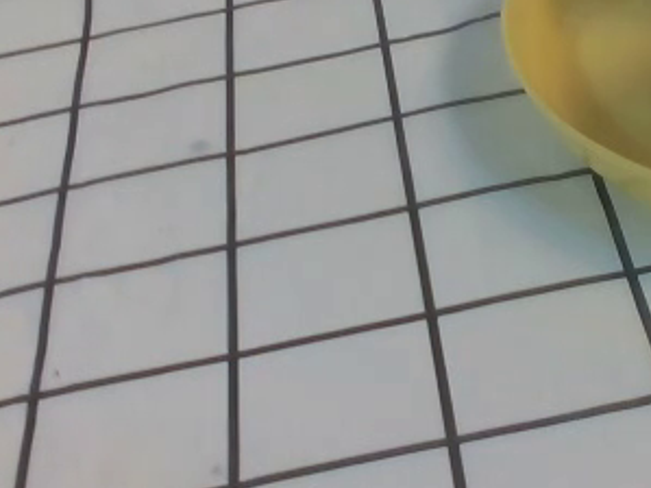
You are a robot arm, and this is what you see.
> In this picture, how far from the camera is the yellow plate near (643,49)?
359 millimeters.
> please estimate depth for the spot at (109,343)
328 millimeters.
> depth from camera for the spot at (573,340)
291 millimeters.
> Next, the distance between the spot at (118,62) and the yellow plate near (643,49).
166 millimeters.
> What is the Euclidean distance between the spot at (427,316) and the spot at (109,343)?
80 millimeters.
